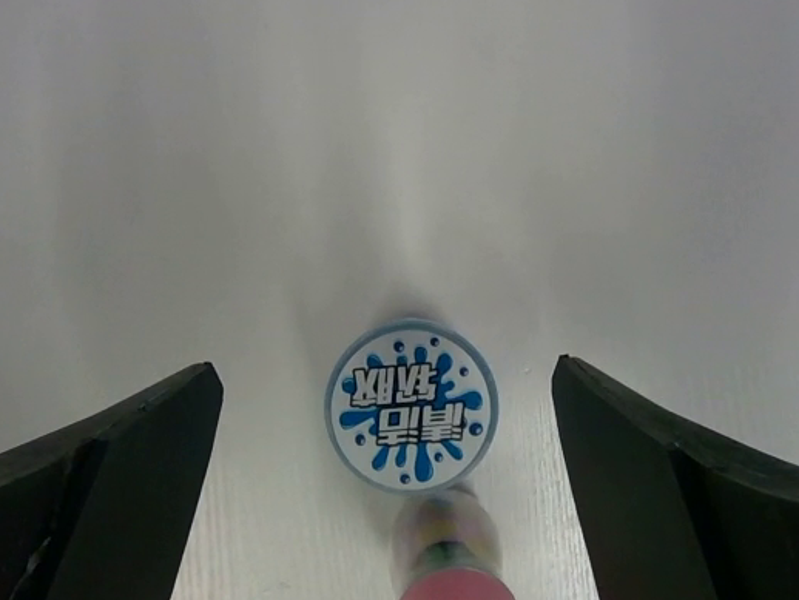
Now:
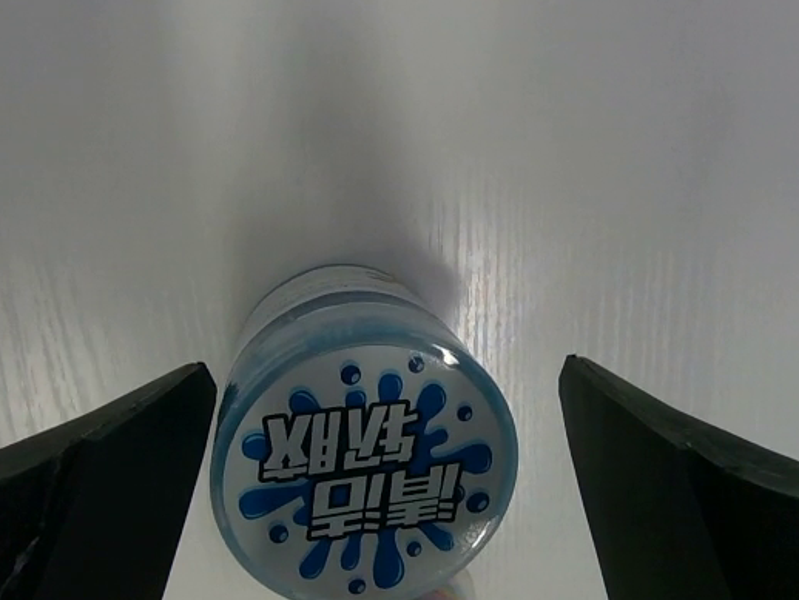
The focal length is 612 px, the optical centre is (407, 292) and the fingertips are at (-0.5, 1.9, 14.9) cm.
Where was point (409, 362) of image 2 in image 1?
[430, 340]
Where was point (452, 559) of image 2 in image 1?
[462, 466]
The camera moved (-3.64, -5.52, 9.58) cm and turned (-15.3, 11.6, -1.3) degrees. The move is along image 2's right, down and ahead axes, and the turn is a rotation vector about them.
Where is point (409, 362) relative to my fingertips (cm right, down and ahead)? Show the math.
In image 1: (430, 340)
Lens distortion: small
Corrected for the turn = (430, 340) rotated by (15.3, -11.6, 1.3) degrees = (305, 173)
Parallax in y = 173 - 362 = -189 px
Pixels from centre = 173 - 292 = -119 px
Depth = (focal length * move down - pixels from centre * move ahead) / parallax = (612 * (-5.52) - (-119) * 9.58) / (-189) = (-3378.24 - (-1140.02)) / (-189) = -2238.22 / (-189) = 11.8 cm
Right of the camera = (x - centre x) * depth / focal length = (409 - 407) * 11.8 / 612 = 0.0 cm
Down from the camera = (y - centre y) * depth / focal length = (362 - 292) * 11.8 / 612 = 1.3 cm
Offset = (right, down, depth) - fingertips = (0.0, 1.3, 11.8) - (-0.5, 1.9, 14.9) = (0.5, -0.6, -3.1) cm
Is that point where the fingertips would close? no
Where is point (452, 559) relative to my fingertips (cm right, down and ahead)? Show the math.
In image 1: (462, 466)
Lens distortion: small
Corrected for the turn = (462, 466) rotated by (15.3, -11.6, 1.3) degrees = (335, 298)
Parallax in y = 298 - 559 = -261 px
Pixels from centre = 298 - 292 = 6 px
Depth = (focal length * move down - pixels from centre * move ahead) / parallax = (612 * (-5.52) - 6 * 9.58) / (-261) = (-3378.24 - 57.48) / (-261) = -3435.72 / (-261) = 13.2 cm
Right of the camera = (x - centre x) * depth / focal length = (452 - 407) * 13.2 / 612 = 1.0 cm
Down from the camera = (y - centre y) * depth / focal length = (559 - 292) * 13.2 / 612 = 5.8 cm
Offset = (right, down, depth) - fingertips = (1.0, 5.8, 13.2) - (-0.5, 1.9, 14.9) = (1.5, 3.9, -1.7) cm
Is that point where the fingertips would close? maybe
